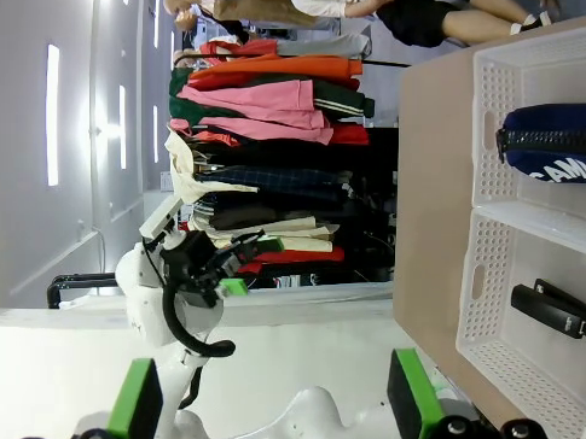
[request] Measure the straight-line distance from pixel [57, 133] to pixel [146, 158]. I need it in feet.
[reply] My estimate is 8.3 feet.
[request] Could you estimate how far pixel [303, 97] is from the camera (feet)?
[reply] Close to 5.6 feet.
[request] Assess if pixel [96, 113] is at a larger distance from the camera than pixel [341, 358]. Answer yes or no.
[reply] yes
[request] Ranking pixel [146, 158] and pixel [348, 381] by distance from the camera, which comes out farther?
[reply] pixel [146, 158]
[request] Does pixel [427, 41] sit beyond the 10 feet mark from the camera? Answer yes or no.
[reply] no
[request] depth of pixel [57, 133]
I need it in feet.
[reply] 9.6 feet or so.
